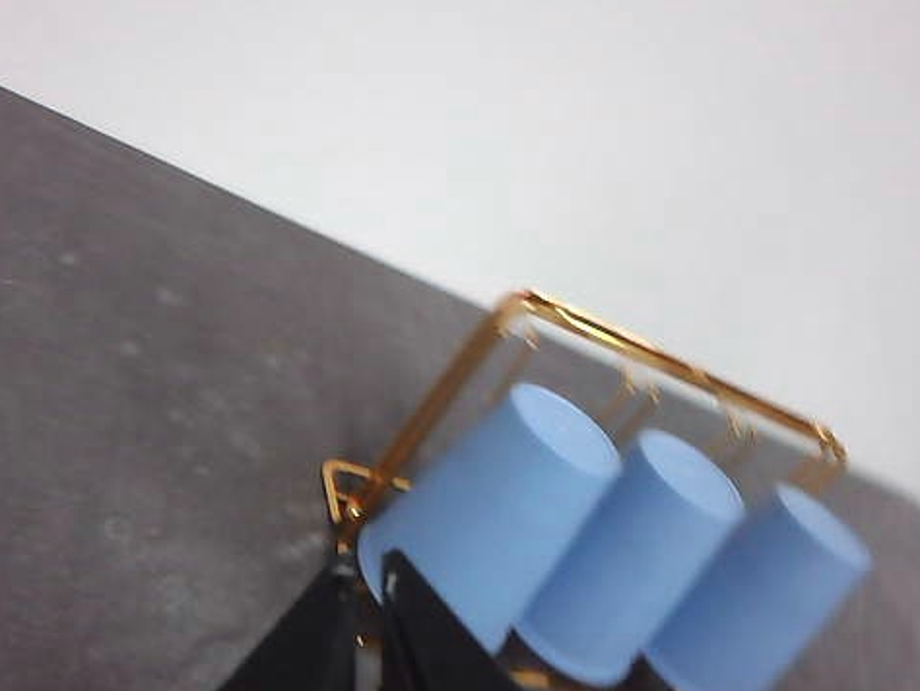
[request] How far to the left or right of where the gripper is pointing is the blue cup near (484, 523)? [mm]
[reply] 48 mm right
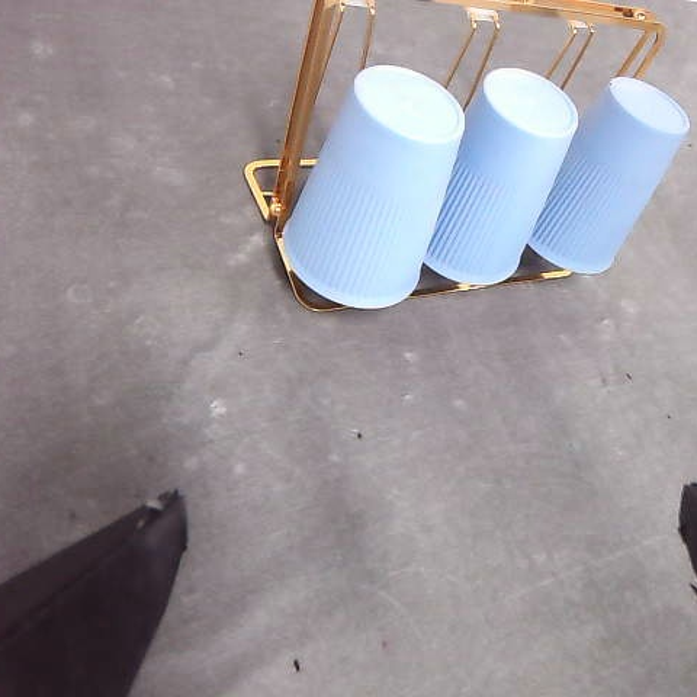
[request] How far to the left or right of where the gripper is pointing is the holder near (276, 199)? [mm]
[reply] 102 mm left
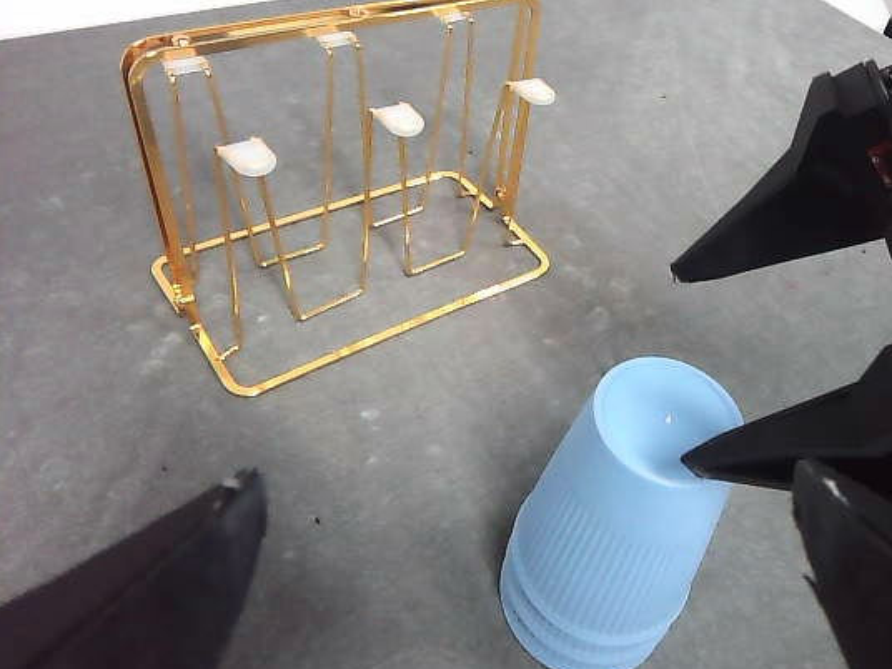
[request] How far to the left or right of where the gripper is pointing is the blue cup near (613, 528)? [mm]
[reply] 29 mm right
